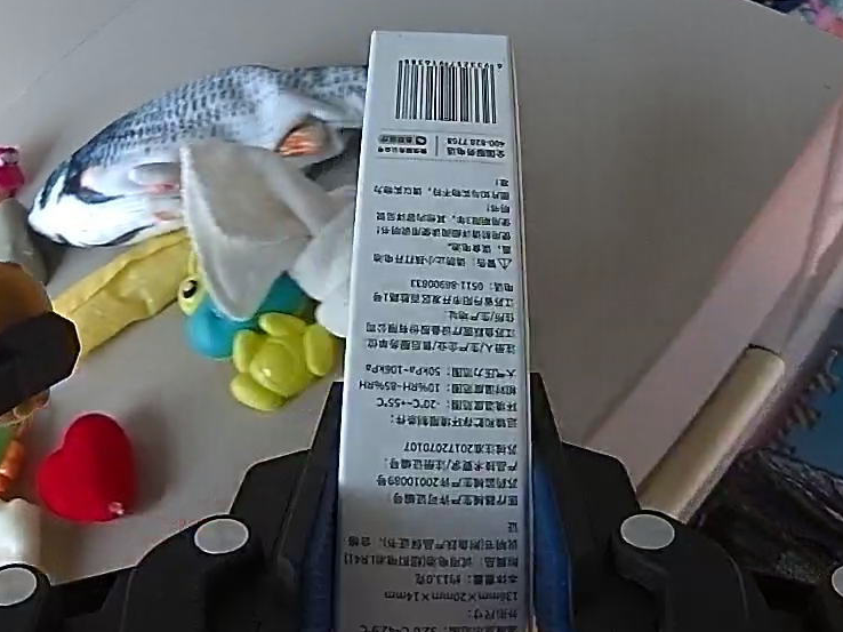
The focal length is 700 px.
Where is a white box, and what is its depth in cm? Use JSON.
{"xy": [432, 575], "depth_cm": 8.9}
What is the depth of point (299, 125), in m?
0.308
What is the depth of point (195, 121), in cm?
31.4
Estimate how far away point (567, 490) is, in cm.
8.9
